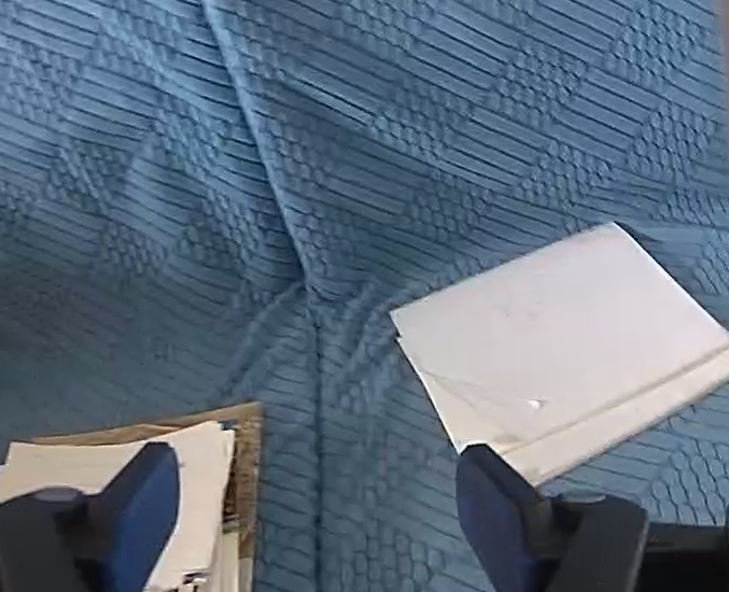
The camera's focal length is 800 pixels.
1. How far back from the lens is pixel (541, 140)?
About 53.0 centimeters from the camera.
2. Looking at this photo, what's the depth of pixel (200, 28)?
Somewhere near 49.0 centimeters.
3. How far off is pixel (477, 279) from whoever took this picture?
58.9 centimeters or so.
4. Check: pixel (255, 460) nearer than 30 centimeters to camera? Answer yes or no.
No
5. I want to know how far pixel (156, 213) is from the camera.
57.8 centimeters, roughly.
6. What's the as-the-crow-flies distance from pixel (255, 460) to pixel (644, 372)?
Approximately 25.7 centimeters.
